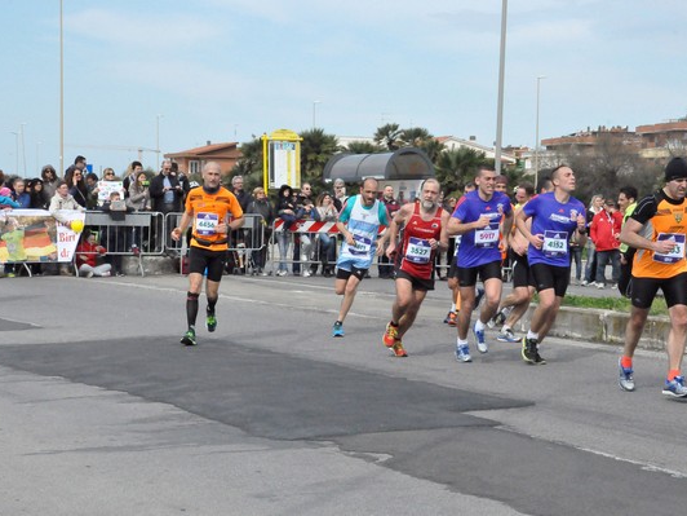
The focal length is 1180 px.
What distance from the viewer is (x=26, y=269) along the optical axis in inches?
935

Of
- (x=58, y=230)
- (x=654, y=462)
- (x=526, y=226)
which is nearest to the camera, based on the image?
(x=654, y=462)

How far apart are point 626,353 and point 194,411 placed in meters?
4.01

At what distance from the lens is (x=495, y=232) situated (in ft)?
41.4

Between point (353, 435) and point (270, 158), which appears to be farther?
point (270, 158)

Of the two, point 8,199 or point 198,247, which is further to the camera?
point 8,199

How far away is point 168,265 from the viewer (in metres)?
25.2

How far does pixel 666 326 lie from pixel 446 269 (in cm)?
1361

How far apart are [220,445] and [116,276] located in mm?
17064

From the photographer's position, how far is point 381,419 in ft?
28.4

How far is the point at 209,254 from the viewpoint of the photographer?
44.3 ft

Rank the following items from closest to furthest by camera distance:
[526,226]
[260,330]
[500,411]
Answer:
[500,411], [526,226], [260,330]

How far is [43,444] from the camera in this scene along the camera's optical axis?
7.87m

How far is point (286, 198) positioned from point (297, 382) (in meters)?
16.7

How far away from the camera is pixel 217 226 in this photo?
1344 cm

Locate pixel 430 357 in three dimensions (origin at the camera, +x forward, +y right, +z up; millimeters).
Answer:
(12816, 947, -1080)

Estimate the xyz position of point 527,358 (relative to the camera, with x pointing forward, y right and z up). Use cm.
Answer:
(1226, 192, -105)

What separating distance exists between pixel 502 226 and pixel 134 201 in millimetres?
13500

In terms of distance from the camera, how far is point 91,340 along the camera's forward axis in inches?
531

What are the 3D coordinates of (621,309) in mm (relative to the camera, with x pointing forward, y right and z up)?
(14593, 3451, -641)

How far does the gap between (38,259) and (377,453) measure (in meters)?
17.2

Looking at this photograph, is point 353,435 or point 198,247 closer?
point 353,435

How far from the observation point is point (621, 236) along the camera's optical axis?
1012cm
